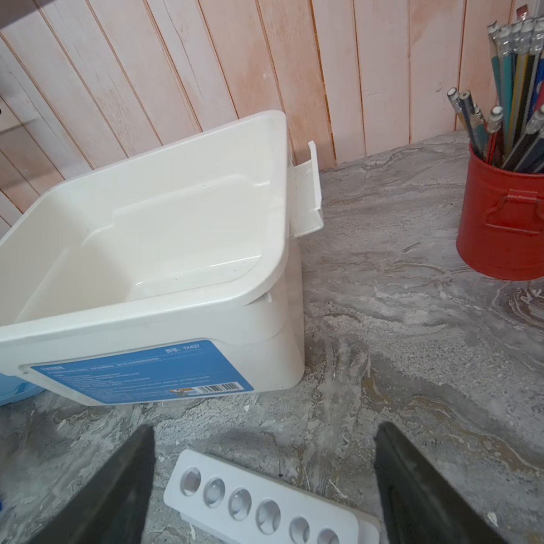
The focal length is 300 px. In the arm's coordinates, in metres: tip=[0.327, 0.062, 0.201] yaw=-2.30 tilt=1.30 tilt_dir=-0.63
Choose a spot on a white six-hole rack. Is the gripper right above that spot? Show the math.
White six-hole rack: pixel (264, 511)
Spot straight below the gripper: (337, 522)
Gap right in the picture ≈ -0.049 m
Gap up in the picture ≈ 0.008 m
Picture right, in the arm's axes = (cos(yaw), sin(yaw)) = (cos(-2.30), sin(-2.30)) = (-0.666, -0.746)
Picture up, in the arm's axes = (-sin(yaw), cos(yaw)) = (0.746, -0.666)
Move = gap right × picture right + gap up × picture up = -0.049 × (-0.666, -0.746) + 0.008 × (0.746, -0.666) = (0.039, 0.031) m
New position = tip + move = (0.327, 0.062) + (0.039, 0.031) = (0.366, 0.093) m
Length of the move = √(0.039² + 0.031²) = 0.050 m
Lined up (within 0.02 m)? 0.050 ≥ 0.02, so no
